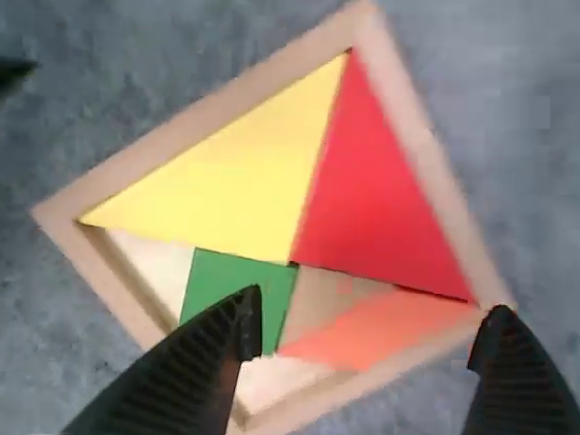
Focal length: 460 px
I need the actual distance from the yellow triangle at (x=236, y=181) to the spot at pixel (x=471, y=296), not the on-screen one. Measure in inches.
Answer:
3.5 inches.
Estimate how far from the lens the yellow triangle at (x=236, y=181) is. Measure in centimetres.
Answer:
14.7 centimetres.
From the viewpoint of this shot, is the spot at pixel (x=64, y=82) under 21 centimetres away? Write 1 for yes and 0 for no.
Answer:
1
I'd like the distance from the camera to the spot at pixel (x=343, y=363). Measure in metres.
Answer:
0.169 metres.
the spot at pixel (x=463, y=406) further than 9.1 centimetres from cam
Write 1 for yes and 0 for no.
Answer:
1
